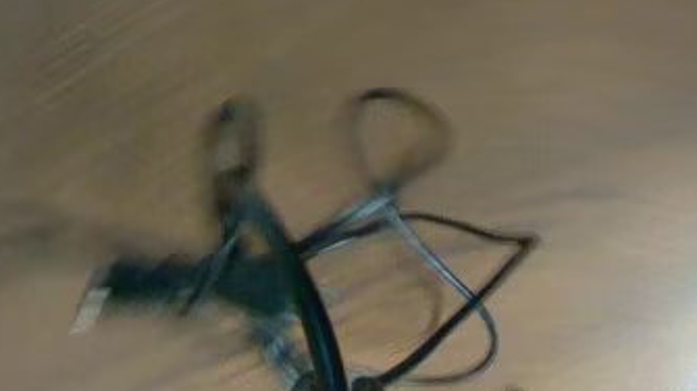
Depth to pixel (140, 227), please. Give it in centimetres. Relative to the camera, pixel (140, 227) sits at a depth of 35.1 centimetres.
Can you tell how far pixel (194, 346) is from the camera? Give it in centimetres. Pixel (194, 346) is at a depth of 34.8 centimetres.
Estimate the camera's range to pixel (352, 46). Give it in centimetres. Pixel (352, 46) lies at roughly 32.9 centimetres from the camera.
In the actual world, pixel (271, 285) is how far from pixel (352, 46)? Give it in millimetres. Pixel (271, 285) and pixel (352, 46) sit about 125 millimetres from each other.
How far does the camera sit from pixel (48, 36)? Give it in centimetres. Along the camera's viewing axis, pixel (48, 36) is 35.9 centimetres out.
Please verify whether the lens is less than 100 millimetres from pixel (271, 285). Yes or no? No.
